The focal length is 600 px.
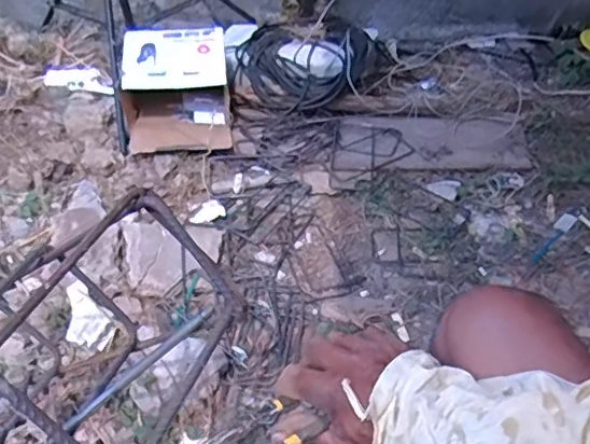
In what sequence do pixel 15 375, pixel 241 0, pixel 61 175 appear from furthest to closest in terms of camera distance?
pixel 241 0
pixel 61 175
pixel 15 375

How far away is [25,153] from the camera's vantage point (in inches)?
48.48

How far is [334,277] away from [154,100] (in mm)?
566

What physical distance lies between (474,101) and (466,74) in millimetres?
93

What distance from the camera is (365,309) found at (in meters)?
1.029

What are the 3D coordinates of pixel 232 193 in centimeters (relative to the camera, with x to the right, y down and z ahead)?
(-12.8, -5.8, 122.8)

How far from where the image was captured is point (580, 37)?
57.91 inches

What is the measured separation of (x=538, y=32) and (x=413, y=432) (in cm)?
136.0

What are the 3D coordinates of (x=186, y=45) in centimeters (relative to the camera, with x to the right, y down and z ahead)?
(-23.2, -37.7, 128.9)

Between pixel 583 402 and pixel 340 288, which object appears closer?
pixel 583 402

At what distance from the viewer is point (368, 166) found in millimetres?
1271

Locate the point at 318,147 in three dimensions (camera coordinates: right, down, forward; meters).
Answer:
(0.050, -0.163, 1.310)

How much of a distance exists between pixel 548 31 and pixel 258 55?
2.391 ft

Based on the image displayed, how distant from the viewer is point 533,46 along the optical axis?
1.479m

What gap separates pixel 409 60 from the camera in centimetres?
151.4

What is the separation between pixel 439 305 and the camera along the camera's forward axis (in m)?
1.024

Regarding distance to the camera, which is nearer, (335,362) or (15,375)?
(335,362)

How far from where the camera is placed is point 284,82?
4.490 ft

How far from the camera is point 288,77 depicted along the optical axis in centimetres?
137.1

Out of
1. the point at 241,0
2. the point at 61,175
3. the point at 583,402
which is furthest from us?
the point at 241,0

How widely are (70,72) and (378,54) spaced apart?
0.746m

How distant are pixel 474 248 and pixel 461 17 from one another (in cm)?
72.3

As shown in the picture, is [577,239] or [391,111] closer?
[577,239]
